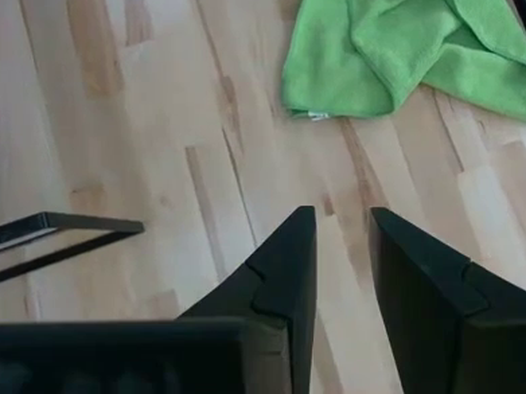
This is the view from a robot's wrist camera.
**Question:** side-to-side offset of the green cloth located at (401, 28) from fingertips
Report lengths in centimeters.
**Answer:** Right by 8.5 centimeters.

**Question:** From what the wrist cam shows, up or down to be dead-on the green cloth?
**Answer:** Up.

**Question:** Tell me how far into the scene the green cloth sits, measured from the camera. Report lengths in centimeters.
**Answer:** Approximately 47.1 centimeters.

